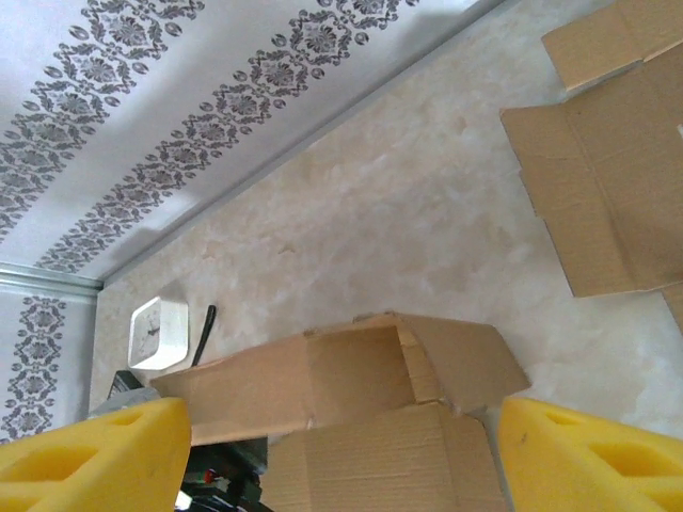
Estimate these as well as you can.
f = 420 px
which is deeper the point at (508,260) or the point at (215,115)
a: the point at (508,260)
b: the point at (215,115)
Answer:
b: the point at (215,115)
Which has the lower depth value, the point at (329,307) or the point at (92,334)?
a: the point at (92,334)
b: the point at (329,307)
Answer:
b: the point at (329,307)
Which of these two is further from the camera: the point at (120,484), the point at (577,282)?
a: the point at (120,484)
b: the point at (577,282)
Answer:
b: the point at (577,282)
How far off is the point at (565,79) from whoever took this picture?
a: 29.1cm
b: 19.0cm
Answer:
a: 29.1cm
